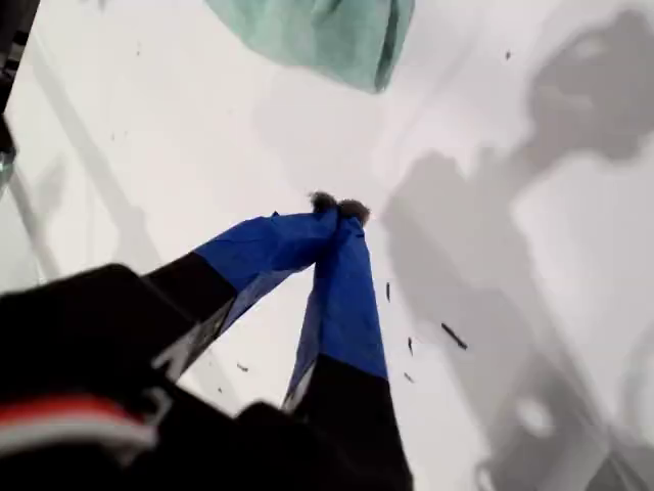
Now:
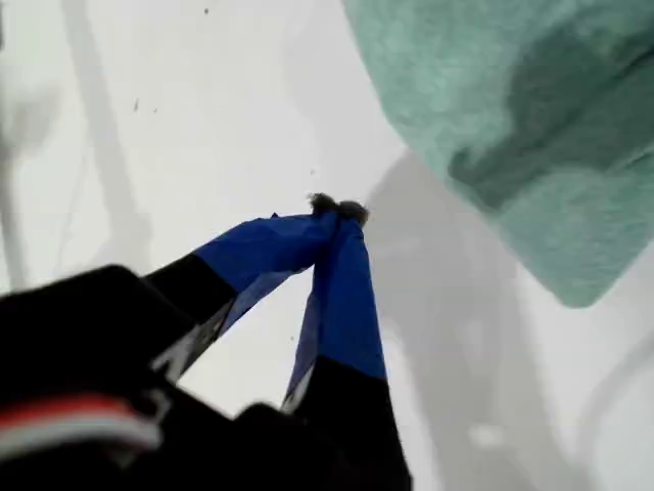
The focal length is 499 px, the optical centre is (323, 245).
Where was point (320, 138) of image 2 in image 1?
[233, 39]
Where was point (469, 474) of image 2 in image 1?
[395, 222]
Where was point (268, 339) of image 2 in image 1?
[238, 211]
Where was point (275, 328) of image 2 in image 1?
[241, 200]
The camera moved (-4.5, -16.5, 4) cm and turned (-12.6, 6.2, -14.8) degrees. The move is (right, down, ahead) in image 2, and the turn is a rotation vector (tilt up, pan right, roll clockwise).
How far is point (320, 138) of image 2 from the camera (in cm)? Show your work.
In image 1: (233, 39)
Lens distortion: small
With the camera's turn undone = (233, 39) rotated by (12.6, -6.2, 14.8) degrees = (241, -138)
Shift in y = -138 - 138 = -276 px
Pixels from centre = -138 - 245 = -383 px
Depth = (focal length * move down - pixels from centre * move ahead) / shift = (499 * (-16.5) - (-383) * 4) / (-276) = (-8233.5 - (-1532)) / (-276) = -6701.5 / (-276) = 24.3 cm
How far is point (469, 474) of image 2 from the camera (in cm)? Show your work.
In image 1: (395, 222)
Lens distortion: small
With the camera's turn undone = (395, 222) rotated by (12.6, -6.2, 14.8) degrees = (360, 124)
Shift in y = 124 - 474 = -350 px
Pixels from centre = 124 - 245 = -121 px
Depth = (focal length * move down - pixels from centre * move ahead) / shift = (499 * (-16.5) - (-121) * 4) / (-350) = (-8233.5 - (-484)) / (-350) = -7749.5 / (-350) = 22.1 cm
